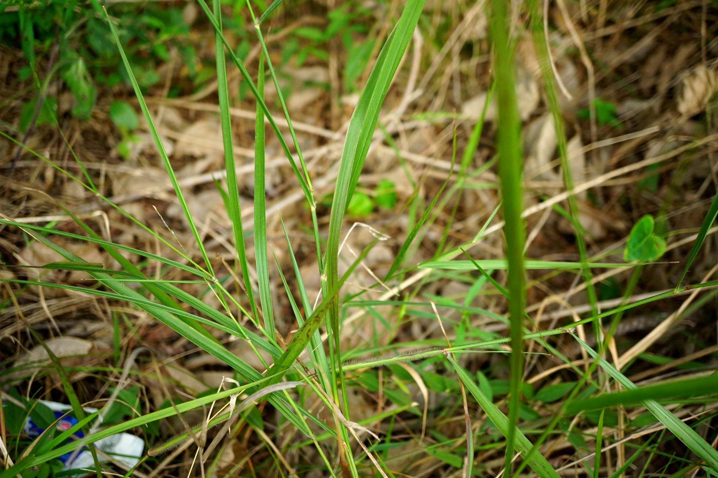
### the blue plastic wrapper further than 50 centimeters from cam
no

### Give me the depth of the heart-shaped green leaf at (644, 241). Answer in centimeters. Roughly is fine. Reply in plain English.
The depth of the heart-shaped green leaf at (644, 241) is 30 centimeters.

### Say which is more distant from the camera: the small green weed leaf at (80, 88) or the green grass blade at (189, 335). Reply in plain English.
Measured from the camera, the farther of the small green weed leaf at (80, 88) and the green grass blade at (189, 335) is the small green weed leaf.

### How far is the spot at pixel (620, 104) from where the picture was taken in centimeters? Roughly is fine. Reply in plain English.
From the viewpoint of this photo, the spot at pixel (620, 104) is 47 centimeters away.

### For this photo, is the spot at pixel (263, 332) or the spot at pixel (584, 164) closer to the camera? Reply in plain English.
Looking at the spot at pixel (263, 332) and the spot at pixel (584, 164), the camera sits closer to the spot at pixel (263, 332).

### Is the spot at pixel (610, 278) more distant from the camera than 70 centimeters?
no

